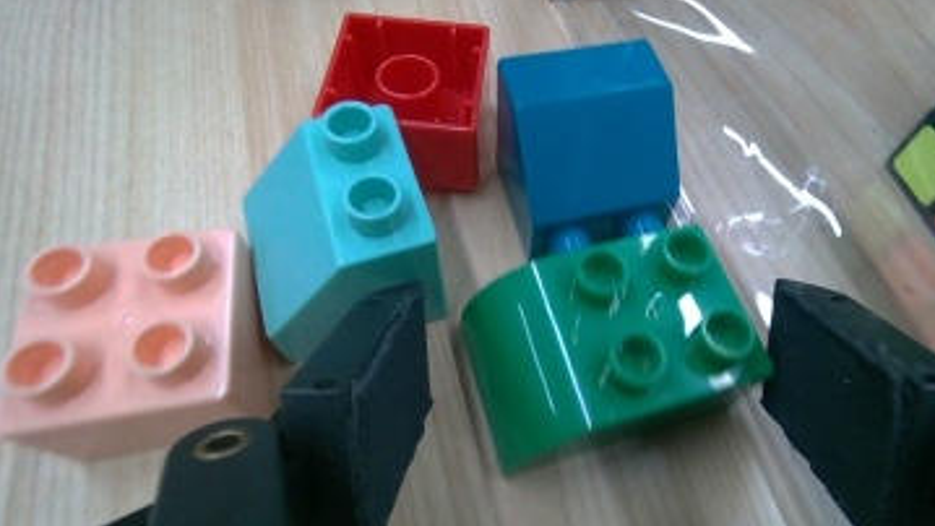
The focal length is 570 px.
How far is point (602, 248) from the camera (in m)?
0.098
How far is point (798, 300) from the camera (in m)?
0.080
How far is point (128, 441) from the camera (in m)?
0.092
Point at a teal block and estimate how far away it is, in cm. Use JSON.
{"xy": [339, 227], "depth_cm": 9.1}
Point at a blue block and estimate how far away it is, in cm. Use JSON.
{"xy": [587, 134], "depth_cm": 10.6}
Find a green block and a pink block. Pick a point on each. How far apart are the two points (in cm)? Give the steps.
Green block: pixel (610, 345), depth ~ 9.4 cm
Pink block: pixel (115, 339), depth ~ 8.8 cm
Offset across the image ~ 7.8 cm
Depth offset = 9.4 - 8.8 = 0.6 cm
Total distance = sqrt(offset across the image**2 + depth offset**2) = sqrt(7.8**2 + 0.6**2) = 7.8 cm
